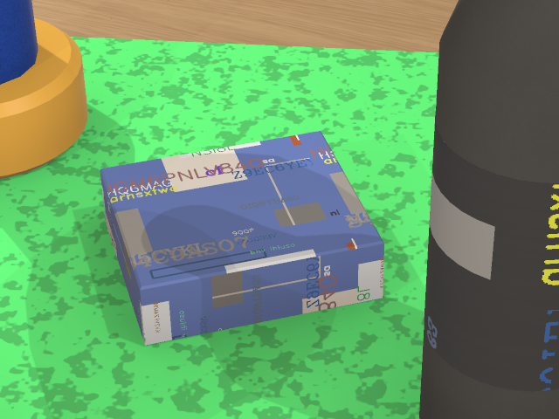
- pixel column 233, row 252 or pixel column 459, row 228 in front: Pixel column 459, row 228
- the box @ column 239, row 236 distance from lens: 52.0 cm
- pixel column 533, row 293 distance to camera: 41.4 cm
- depth of pixel column 336, row 13: 70.5 cm
- pixel column 336, row 13–the box @ column 239, row 236 distance: 21.5 cm
- depth to pixel column 212, row 41: 68.5 cm
